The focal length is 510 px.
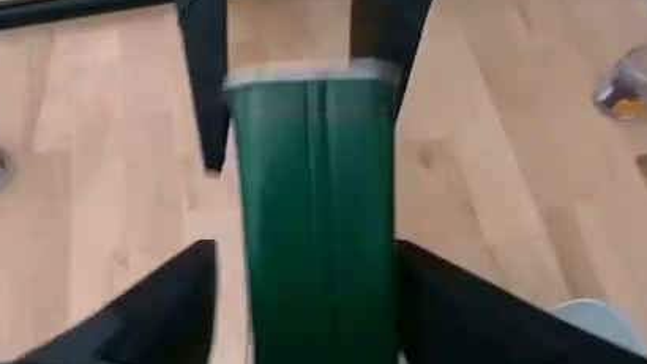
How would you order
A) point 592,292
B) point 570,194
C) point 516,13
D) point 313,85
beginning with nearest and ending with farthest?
point 313,85, point 592,292, point 570,194, point 516,13

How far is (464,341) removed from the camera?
79 mm

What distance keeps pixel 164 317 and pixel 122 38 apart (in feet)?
1.573

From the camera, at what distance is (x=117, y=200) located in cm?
41.1

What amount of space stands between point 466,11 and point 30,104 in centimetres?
42.6

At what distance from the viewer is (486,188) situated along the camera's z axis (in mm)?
436

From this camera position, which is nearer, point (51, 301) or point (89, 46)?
point (51, 301)

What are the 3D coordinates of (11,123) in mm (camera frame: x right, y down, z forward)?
(-286, -54, 436)

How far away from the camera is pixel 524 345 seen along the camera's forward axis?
0.218 ft

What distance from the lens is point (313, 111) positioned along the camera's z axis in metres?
0.086

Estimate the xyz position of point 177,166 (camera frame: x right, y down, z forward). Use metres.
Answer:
(-0.126, -0.014, 0.428)

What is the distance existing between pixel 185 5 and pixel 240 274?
305 mm

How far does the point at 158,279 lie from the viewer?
81mm

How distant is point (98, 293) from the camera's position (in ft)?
1.239

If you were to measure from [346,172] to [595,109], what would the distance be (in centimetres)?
45.4

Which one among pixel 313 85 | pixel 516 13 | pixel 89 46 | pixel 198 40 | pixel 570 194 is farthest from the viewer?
pixel 516 13

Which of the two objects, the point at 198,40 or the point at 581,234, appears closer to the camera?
the point at 198,40

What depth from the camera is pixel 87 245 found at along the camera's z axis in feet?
1.291

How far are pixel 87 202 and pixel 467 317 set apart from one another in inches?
15.64

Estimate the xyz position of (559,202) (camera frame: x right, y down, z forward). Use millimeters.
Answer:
(185, 16, 434)

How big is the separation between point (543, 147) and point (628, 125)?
3.09 inches

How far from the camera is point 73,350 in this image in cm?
5.8
